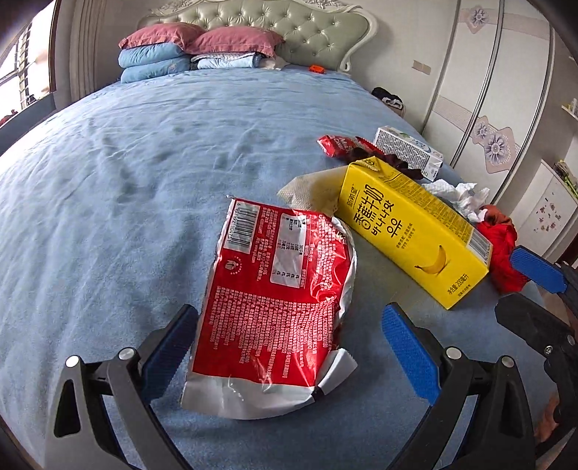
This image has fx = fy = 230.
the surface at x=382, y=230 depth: 15.2cm
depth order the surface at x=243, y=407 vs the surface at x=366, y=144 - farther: The surface at x=366, y=144
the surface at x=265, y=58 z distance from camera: 116.0cm
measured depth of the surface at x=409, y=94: 162.6cm
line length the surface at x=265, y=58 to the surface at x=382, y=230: 155.5cm
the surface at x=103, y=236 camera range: 14.0cm
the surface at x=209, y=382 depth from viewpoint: 8.6cm
